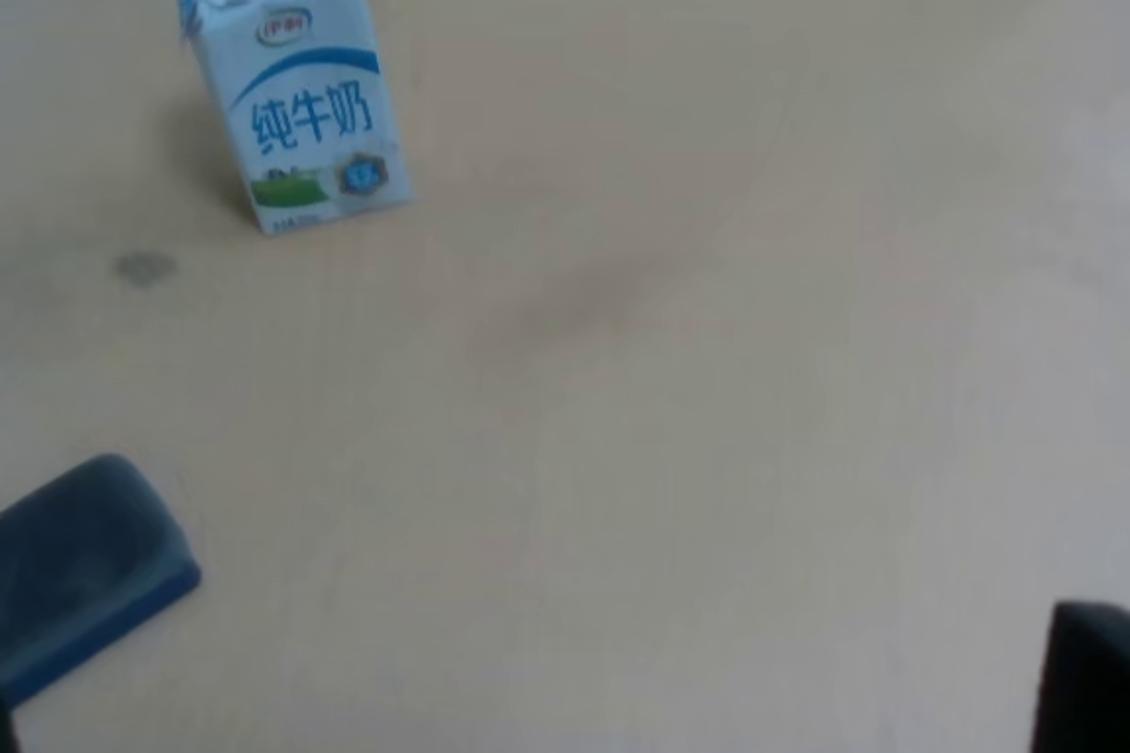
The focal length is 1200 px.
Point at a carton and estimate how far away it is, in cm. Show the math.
Pixel: (295, 91)
Edge pixels: (217, 100), (379, 60)
Apparent size = sqrt((379 - 217)**2 + (100 - 60)**2) = 167 px
Real size ~ 6.3 cm
Distance from the camera = focal length * real size / apparent size = 1200 * 6.3 / 167 = 45.3 cm
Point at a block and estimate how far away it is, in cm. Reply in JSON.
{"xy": [89, 571], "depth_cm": 40.0}
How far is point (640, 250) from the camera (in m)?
0.509
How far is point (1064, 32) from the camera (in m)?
0.594
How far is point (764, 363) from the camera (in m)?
0.474
